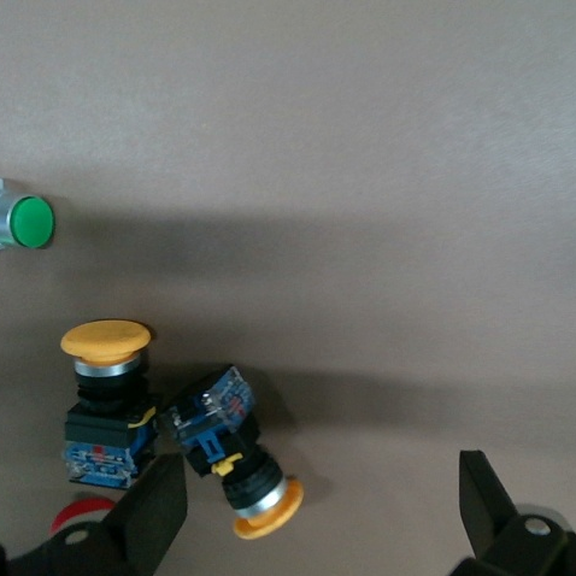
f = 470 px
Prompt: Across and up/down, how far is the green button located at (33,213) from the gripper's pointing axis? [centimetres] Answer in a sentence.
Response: To line the gripper up with the green button located at (33,213) in its own frame, it should move 14.1cm left and 8.9cm up.

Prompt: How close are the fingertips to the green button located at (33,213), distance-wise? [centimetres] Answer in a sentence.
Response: I'd put it at 18.0cm.

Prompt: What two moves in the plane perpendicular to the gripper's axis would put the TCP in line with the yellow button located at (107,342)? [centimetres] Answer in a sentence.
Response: It's 10.2cm left and 3.0cm up in the gripper's frame.

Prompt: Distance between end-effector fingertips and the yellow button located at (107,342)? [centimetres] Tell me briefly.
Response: Roughly 12.0cm.

